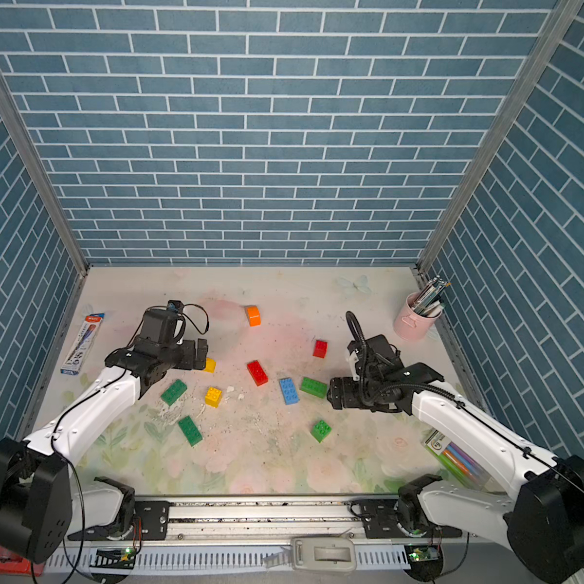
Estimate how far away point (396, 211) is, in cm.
111.5
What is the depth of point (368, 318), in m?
1.105
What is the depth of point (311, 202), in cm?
107.9
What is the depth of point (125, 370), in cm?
58.2
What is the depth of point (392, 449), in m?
0.855
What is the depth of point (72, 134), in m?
0.923
